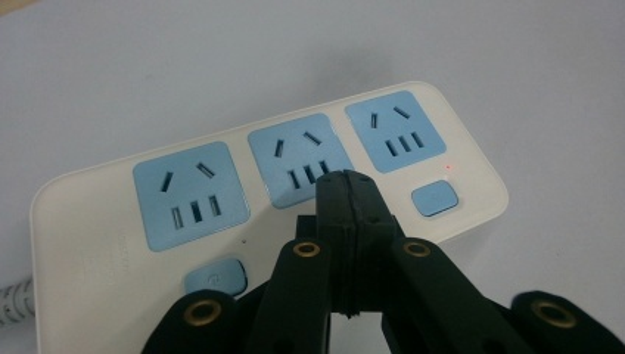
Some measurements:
Q: Which direction word would guide someone correctly about where the blue switch button at pixel x=435, y=198 is relative to the power strip, right or left?
A: right
Q: If the power strip were pushed sideways toward the image's nearest edge, would it go right or left?
A: left
